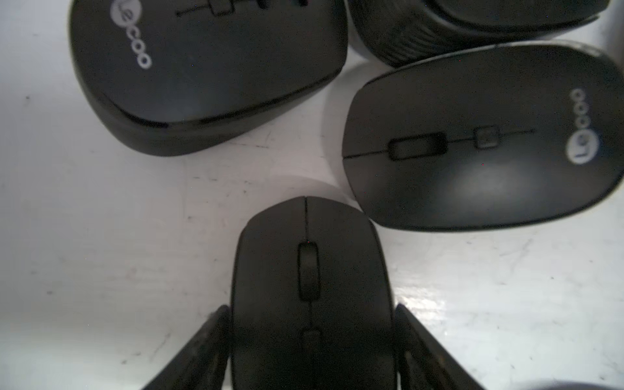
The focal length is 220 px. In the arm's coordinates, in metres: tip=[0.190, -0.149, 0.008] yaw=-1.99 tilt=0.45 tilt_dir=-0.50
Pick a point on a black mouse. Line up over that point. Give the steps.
Black mouse: pixel (310, 236)
Where the gripper would land: (310, 314)
Error right in the image ≈ 0.000 m
Error up in the image ≈ 0.035 m
Image right, in the arm's axes = (cos(yaw), sin(yaw)) = (cos(-1.99), sin(-1.99)) = (-0.407, -0.913)
Image up, in the arm's axes = (-sin(yaw), cos(yaw)) = (0.913, -0.407)
Move = error right × image right + error up × image up = 0.000 × (-0.407, -0.913) + 0.035 × (0.913, -0.407) = (0.032, -0.014) m
Goal = tip + move = (0.190, -0.149) + (0.032, -0.014) = (0.222, -0.163) m
Length of the move = √(0.032² + (-0.014)²) = 0.035 m
Lined up before moving (within 0.02 m)? 0.035 ≥ 0.02, so no
